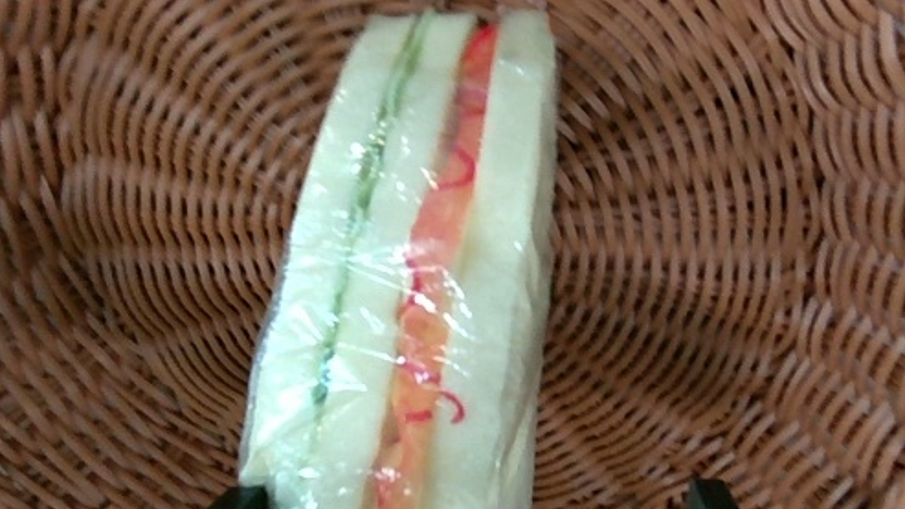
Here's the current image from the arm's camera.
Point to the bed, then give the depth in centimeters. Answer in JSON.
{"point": null, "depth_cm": null}
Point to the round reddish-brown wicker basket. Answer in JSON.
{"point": [828, 177]}
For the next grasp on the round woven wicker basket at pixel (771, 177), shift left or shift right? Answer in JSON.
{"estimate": "right"}
